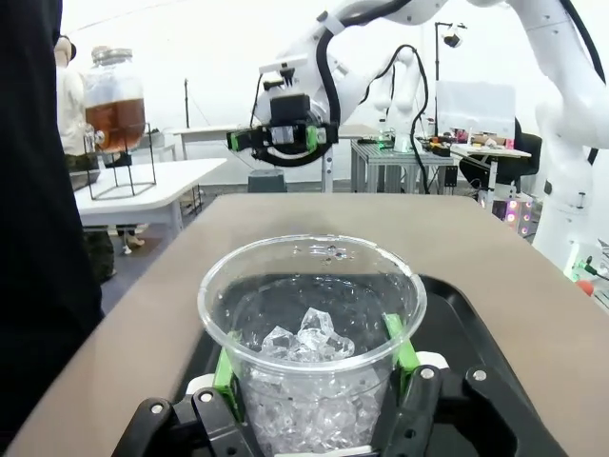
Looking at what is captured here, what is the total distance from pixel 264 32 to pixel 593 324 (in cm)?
383.2

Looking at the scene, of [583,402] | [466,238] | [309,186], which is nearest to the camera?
[583,402]

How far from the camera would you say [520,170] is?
252.6 cm

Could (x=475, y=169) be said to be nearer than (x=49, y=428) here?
No

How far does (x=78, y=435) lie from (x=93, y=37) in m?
4.86

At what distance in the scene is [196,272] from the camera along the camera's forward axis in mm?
426

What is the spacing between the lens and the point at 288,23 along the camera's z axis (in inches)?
122.60

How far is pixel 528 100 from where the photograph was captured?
3114mm

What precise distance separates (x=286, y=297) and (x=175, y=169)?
1008mm

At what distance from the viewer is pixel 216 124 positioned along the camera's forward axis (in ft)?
11.82

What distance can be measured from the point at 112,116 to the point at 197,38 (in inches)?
131.50

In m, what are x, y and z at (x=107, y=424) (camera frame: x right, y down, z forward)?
(-0.157, 0.135, 0.205)

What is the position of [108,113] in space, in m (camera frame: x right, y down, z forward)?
(-0.482, -0.315, 0.667)

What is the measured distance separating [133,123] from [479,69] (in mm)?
3678

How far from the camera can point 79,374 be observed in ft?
0.81

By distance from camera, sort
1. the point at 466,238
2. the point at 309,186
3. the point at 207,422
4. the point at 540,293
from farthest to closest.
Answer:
the point at 309,186
the point at 466,238
the point at 540,293
the point at 207,422

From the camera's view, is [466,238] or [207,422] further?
[466,238]

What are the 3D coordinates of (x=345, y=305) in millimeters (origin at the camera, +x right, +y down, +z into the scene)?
(16, 29, 168)

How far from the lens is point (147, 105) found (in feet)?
11.58

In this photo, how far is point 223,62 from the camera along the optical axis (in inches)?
130.54

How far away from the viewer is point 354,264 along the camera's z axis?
0.16m

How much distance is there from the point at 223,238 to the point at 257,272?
0.39 m

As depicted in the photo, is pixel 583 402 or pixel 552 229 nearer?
pixel 583 402
